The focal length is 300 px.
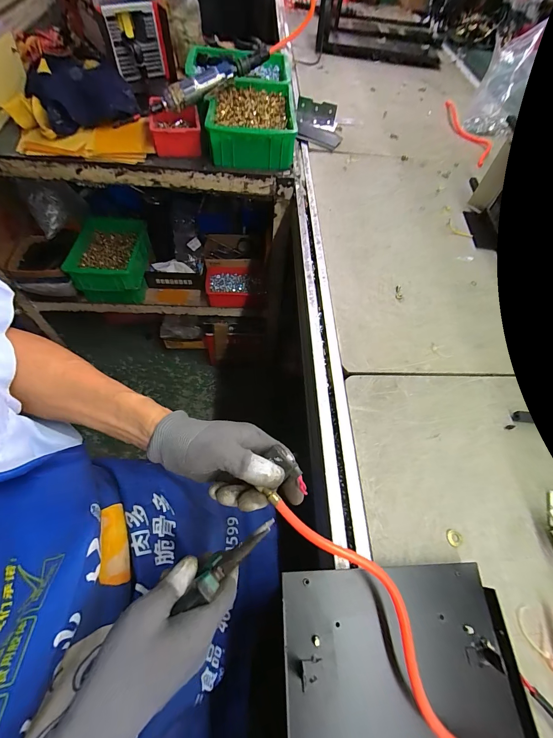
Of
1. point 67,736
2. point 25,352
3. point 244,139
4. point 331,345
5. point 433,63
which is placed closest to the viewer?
point 67,736

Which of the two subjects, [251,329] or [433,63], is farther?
[433,63]

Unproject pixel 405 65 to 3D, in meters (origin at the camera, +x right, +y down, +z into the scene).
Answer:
(0.492, -1.158, 1.161)

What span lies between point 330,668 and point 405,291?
1.625 feet

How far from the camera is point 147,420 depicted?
0.296 meters

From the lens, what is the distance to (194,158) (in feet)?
2.048

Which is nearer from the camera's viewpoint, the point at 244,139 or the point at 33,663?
the point at 33,663

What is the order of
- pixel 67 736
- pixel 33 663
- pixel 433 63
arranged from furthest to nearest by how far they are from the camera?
pixel 433 63, pixel 33 663, pixel 67 736

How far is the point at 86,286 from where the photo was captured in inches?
34.09

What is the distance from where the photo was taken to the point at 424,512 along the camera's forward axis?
0.345m

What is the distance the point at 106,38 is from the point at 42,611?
0.927 metres

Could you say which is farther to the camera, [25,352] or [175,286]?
[175,286]

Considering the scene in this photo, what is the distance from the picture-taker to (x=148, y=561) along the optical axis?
355 mm

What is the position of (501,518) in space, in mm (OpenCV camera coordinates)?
(257, 171, 348)

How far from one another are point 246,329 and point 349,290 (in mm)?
575

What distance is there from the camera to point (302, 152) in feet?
2.359

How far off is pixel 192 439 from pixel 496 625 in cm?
32.7

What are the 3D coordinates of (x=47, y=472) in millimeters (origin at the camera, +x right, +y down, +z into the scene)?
(-195, 88, 259)

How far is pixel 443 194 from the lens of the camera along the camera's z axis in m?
0.685

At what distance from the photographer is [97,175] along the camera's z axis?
23.98 inches

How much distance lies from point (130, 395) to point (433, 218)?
666 millimetres

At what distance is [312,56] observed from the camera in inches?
43.82

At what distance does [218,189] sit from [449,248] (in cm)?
48.7
